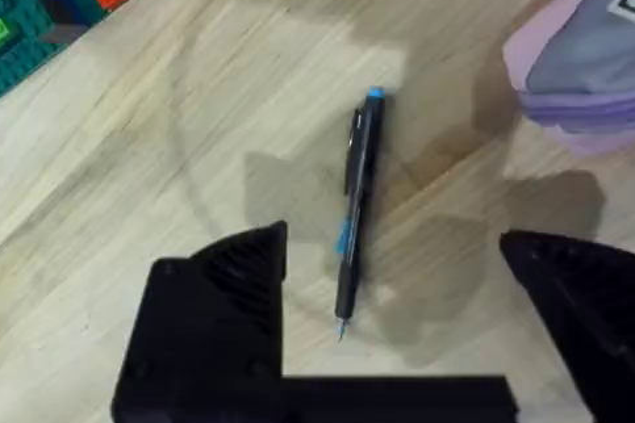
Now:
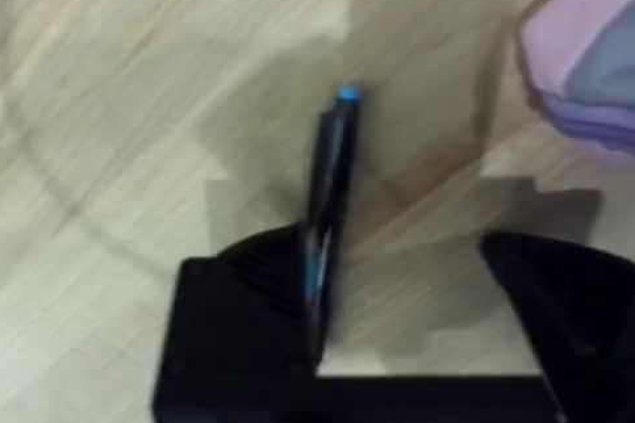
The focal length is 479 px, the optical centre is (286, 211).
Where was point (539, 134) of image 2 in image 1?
[527, 130]
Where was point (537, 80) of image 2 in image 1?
[512, 82]
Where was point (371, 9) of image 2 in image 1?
[394, 34]
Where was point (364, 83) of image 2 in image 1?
[389, 87]
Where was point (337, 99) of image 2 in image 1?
[367, 97]
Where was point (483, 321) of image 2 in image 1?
[488, 292]
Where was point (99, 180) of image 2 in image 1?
[192, 156]
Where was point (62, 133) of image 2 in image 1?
[171, 119]
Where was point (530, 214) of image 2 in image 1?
[524, 197]
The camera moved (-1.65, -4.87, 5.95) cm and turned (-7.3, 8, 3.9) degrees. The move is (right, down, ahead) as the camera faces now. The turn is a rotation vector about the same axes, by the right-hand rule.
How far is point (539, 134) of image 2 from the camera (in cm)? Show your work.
Same point in image 1: (527, 130)
Lens distortion: small
Corrected for the turn = (527, 130) rotated by (7.3, -8, -3.9) degrees = (446, 58)
Shift in x = 446 - 539 = -93 px
Pixels from centre = 446 - 286 = 160 px
Depth = (focal length × move right - pixels from centre × move ahead) / shift = (479 × (-1.65) - 160 × 5.95) / (-93) = (-790.35 - 952) / (-93) = -1742.35 / (-93) = 18.7 cm
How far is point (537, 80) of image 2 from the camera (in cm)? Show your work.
Same point in image 1: (512, 82)
Lens distortion: small
Corrected for the turn = (512, 82) rotated by (7.3, -8, -3.9) degrees = (432, 10)
Shift in x = 432 - 537 = -105 px
Pixels from centre = 432 - 286 = 146 px
Depth = (focal length × move right - pixels from centre × move ahead) / shift = (479 × (-1.65) - 146 × 5.95) / (-105) = (-790.35 - 868.7) / (-105) = -1659.05 / (-105) = 15.8 cm
